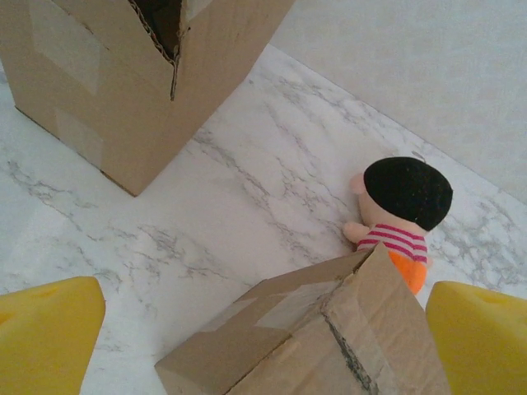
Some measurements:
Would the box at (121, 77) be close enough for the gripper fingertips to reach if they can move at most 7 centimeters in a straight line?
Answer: No.
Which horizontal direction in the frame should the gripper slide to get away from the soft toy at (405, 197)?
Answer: left
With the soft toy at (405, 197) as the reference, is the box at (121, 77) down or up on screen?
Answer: up
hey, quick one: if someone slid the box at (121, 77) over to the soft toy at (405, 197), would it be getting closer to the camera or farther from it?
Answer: farther
